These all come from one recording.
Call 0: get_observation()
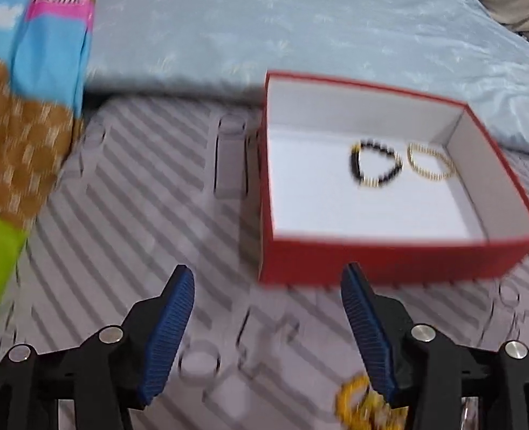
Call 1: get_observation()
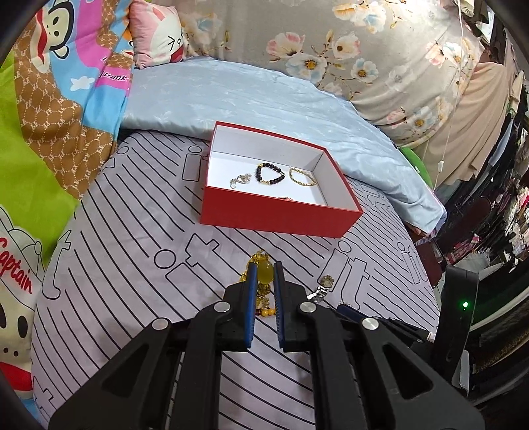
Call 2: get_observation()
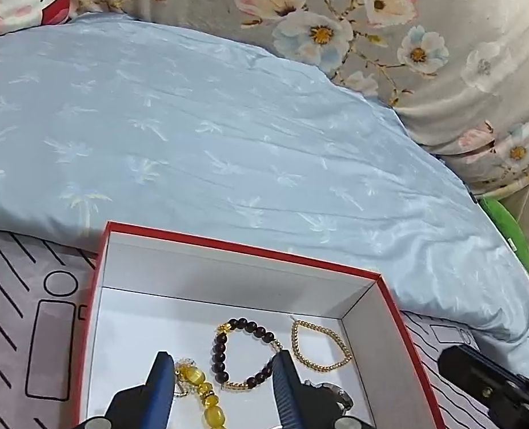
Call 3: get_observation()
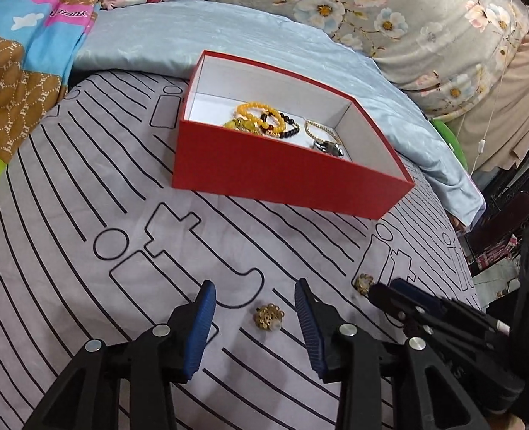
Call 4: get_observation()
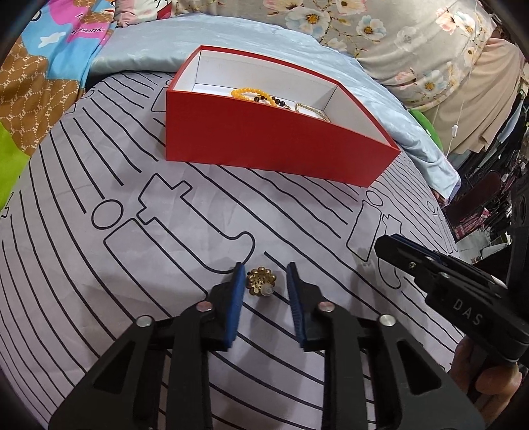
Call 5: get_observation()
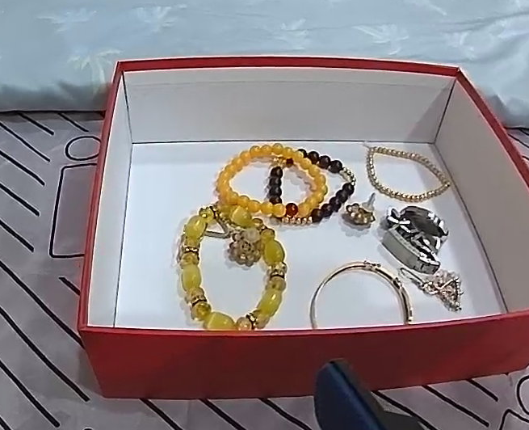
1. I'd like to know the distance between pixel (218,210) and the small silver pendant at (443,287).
5.5 inches.
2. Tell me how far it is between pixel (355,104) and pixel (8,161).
9.3 inches.
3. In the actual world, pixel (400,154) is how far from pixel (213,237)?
6.0 inches.
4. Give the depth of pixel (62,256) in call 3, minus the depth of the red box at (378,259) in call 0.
-3.2 inches.
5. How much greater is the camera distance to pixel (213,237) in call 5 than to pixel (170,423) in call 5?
2.9 inches.
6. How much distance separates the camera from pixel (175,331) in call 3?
2.9 inches.
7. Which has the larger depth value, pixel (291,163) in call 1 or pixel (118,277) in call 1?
Pixel (291,163) in call 1.
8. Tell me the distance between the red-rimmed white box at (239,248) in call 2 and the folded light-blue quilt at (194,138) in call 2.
8.3 inches.
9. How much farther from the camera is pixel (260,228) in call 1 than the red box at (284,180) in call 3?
3.4 inches.
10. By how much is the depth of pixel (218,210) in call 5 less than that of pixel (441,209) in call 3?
3.7 inches.
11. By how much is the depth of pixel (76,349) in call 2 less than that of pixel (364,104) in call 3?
9.0 inches.
